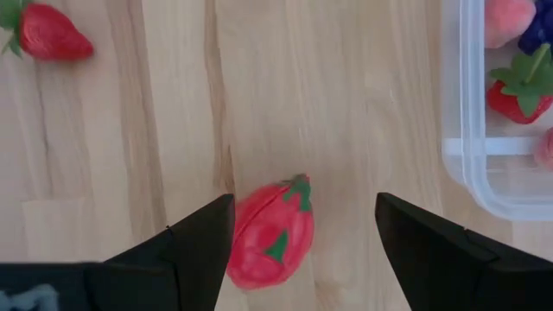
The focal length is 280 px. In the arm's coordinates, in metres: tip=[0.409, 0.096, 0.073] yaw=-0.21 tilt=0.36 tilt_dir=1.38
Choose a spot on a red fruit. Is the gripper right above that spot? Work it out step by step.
Red fruit: pixel (272, 233)
Spot straight below the gripper: (298, 192)
Error right in the picture ≈ -0.013 m
Error up in the picture ≈ -0.020 m
Picture right, in the arm's axes = (cos(yaw), sin(yaw)) = (cos(-0.21), sin(-0.21)) = (0.978, -0.208)
Picture up, in the arm's axes = (-sin(yaw), cos(yaw)) = (0.208, 0.978)
Move = error right × picture right + error up × picture up = -0.013 × (0.978, -0.208) + (-0.020) × (0.208, 0.978) = (-0.017, -0.017) m
New position = tip + move = (0.409, 0.096) + (-0.017, -0.017) = (0.392, 0.079) m
Distance to move = √((-0.017)² + (-0.017)²) = 0.024 m
Lined up (within 0.02 m)? 0.024 ≥ 0.02, so no
